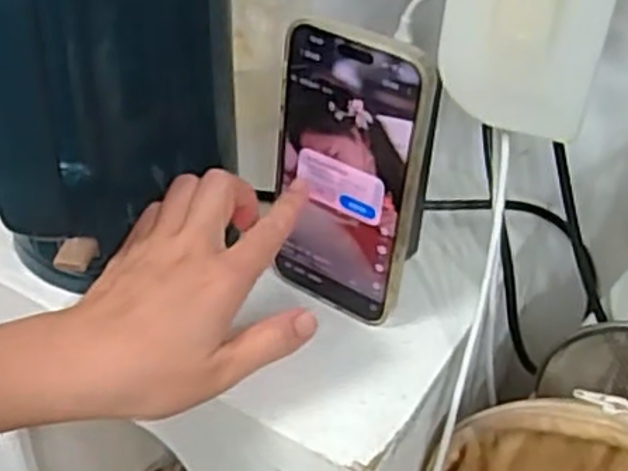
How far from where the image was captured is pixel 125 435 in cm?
88.4

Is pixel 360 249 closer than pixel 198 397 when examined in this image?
No

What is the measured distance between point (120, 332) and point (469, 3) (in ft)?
0.68

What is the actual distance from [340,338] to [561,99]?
0.614 feet

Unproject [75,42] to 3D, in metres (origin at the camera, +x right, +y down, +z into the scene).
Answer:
(-0.112, -0.090, 0.397)

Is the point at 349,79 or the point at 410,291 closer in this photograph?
the point at 349,79

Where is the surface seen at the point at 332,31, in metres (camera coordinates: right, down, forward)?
(0.009, -0.098, 0.410)

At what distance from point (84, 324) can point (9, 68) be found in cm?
11.5

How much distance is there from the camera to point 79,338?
372mm

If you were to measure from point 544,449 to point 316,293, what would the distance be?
0.15 meters

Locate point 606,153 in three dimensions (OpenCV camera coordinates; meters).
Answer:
(0.186, -0.052, 0.544)

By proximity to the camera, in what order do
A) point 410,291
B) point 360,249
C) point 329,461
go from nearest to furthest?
1. point 329,461
2. point 360,249
3. point 410,291

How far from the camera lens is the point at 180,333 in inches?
14.94

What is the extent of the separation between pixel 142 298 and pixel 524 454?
22.9 cm

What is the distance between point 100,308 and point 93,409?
45 mm

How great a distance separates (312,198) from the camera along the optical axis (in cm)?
45.8

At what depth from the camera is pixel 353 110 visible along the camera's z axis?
16.51 inches

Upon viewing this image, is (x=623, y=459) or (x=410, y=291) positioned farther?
(x=410, y=291)

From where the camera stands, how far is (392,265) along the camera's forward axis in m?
0.46

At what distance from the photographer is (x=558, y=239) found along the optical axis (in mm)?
599

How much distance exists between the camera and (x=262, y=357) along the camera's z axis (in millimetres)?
401

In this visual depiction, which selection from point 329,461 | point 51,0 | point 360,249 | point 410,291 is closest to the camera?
point 51,0

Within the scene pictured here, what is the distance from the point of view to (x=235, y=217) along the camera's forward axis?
43.7 centimetres
